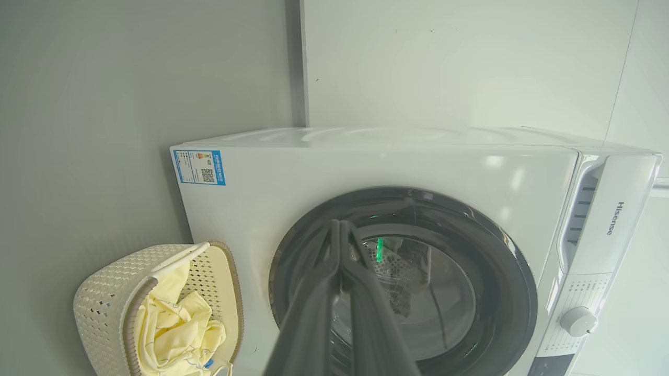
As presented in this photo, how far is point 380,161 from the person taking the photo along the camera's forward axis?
32.6 centimetres

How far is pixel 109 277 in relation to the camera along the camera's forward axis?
1.015 ft

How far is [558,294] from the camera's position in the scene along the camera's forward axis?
38.4 cm

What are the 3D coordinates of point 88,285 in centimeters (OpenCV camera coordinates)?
(-31.4, 13.2, 31.5)

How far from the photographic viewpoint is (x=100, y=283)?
1.013 feet

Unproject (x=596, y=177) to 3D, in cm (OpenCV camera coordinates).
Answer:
(33.2, -0.5, 31.4)

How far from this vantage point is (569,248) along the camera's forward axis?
0.36 meters

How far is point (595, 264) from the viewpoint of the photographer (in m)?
0.36

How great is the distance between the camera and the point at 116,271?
31.6 centimetres

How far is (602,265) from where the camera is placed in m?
0.36

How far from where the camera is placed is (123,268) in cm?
31.7
